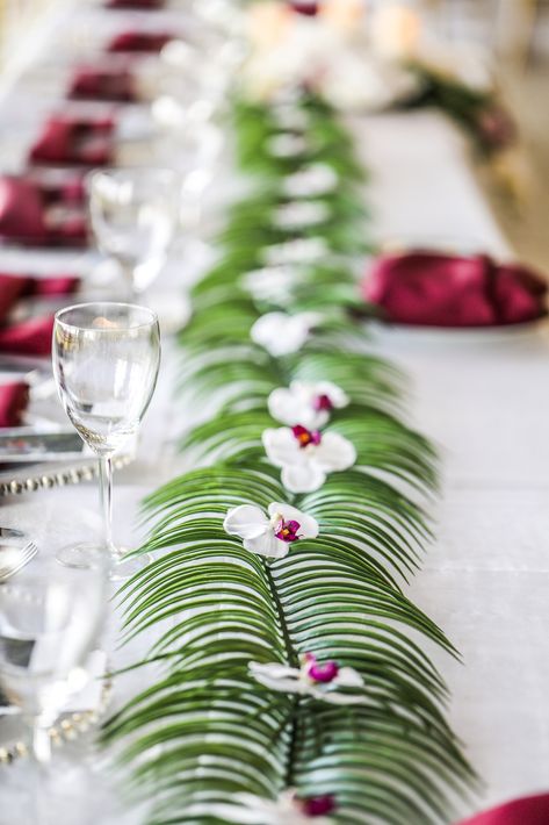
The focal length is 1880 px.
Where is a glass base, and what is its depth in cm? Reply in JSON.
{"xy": [99, 556], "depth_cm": 134.0}
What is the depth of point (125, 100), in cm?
294.4
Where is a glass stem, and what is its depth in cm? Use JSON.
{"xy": [107, 502], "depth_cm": 134.4}
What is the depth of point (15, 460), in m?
1.45
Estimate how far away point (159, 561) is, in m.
1.30
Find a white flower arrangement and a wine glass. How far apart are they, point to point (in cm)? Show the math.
White flower arrangement: pixel (311, 680), depth ≈ 115.5 cm
Wine glass: pixel (106, 394), depth ≈ 130.4 cm
Gap across the image ≈ 22.5 cm
Depth gap = 130.4 - 115.5 = 14.9 cm
Total distance = √(gap across the image² + depth gap²) = √(22.5² + 14.9²) = 27.0 cm
